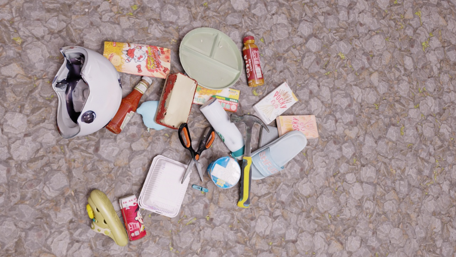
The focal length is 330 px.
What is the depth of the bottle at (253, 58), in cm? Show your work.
Edge pixels: (247, 35), (256, 86)
Actual size ≈ 18.2 cm
Size in the image = sqrt((256 - 247)^2 + (86 - 35)^2) = 52 px
Distance from the camera = focal length * actual size / size in the image = 330 * 18.2 / 52 = 115.5 cm
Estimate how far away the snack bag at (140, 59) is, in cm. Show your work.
Edge pixels: (102, 55), (170, 63)
Actual size ≈ 21.7 cm
Size in the image = sqrt((170 - 102)^2 + (63 - 55)^2) = 68 px
Distance from the camera = focal length * actual size / size in the image = 330 * 21.7 / 68 = 105.3 cm
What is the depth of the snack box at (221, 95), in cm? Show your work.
Edge pixels: (195, 92), (238, 102)
Actual size ≈ 15.2 cm
Size in the image = sqrt((238 - 195)^2 + (102 - 92)^2) = 44 px
Distance from the camera = focal length * actual size / size in the image = 330 * 15.2 / 44 = 114.0 cm
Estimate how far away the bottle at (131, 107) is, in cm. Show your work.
Edge pixels: (146, 76), (112, 132)
Actual size ≈ 20.6 cm
Size in the image = sqrt((146 - 112)^2 + (132 - 76)^2) = 66 px
Distance from the camera = focal length * actual size / size in the image = 330 * 20.6 / 66 = 103.0 cm
